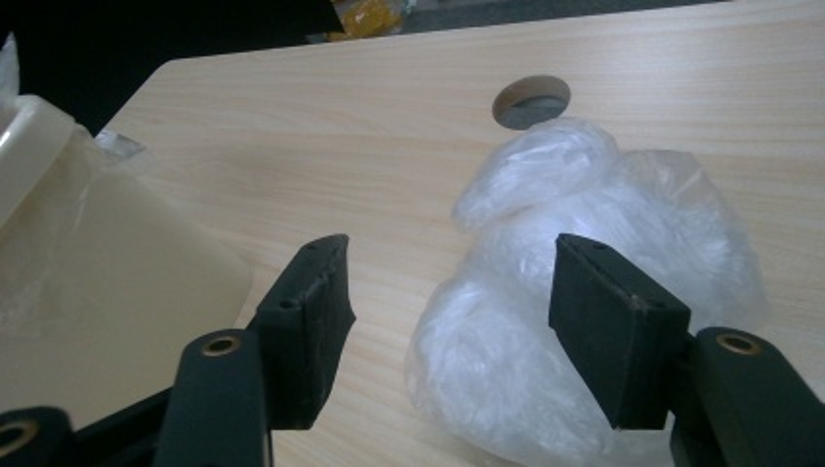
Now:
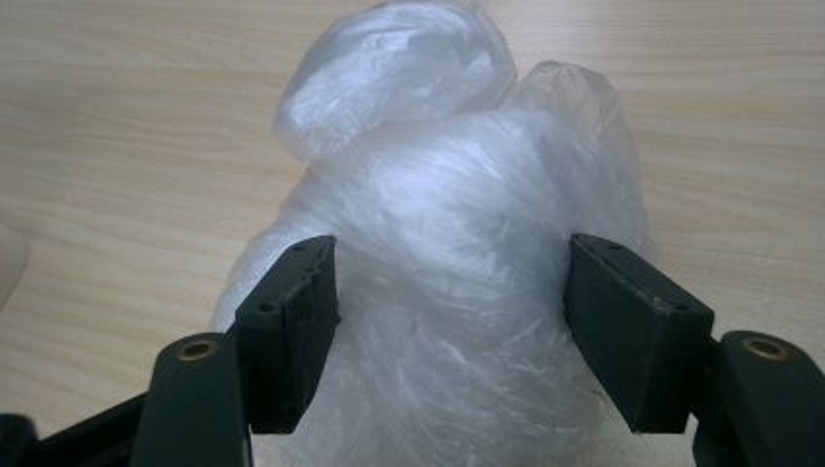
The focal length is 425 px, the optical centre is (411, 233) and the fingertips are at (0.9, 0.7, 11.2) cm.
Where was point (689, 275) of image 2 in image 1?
[804, 325]
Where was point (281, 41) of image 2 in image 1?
[436, 113]
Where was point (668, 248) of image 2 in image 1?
[794, 302]
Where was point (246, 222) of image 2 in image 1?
[415, 261]
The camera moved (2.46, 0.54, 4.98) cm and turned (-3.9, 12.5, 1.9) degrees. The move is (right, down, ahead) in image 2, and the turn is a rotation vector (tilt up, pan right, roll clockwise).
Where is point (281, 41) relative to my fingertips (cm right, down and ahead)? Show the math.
Match in image 1: (436, 113)
Lens distortion: small
With the camera's turn undone = (436, 113) rotated by (3.9, -12.5, -1.9) degrees = (338, 80)
Disparity in x = 338 - 281 = 57 px
Pixels from centre = 338 - 411 = -73 px
Depth = (focal length × move right - pixels from centre × move ahead) / disparity = (425 × 2.46 - (-73) × 4.98) / 57 = (1045.5 - (-363.54)) / 57 = 1409.04 / 57 = 24.7 cm
Right of the camera ≈ -7.7 cm
Down from the camera ≈ -11.2 cm
From the fingertips = (right, down, depth) - fingertips = (-7.7, -11.2, 24.7) - (0.9, 0.7, 11.2) = (-8.6, -11.9, 13.5) cm
Between the fingers? no
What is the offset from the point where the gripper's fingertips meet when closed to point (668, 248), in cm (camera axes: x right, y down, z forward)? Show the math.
Match in image 1: (794, 302)
Lens distortion: small, but the shift is too small to rely on once the turn is undone
Depth ≈ 14.7 cm
Right of the camera = (x - centre x) × depth / focal length = (668 - 411) × 14.7 / 425 = 8.9 cm
Down from the camera = (y - centre y) × depth / focal length = (248 - 233) × 14.7 / 425 = 0.5 cm
From the fingertips = (right, down, depth) - fingertips = (8.9, 0.5, 14.7) - (0.9, 0.7, 11.2) = (8.0, -0.2, 3.5) cm
Between the fingers? no
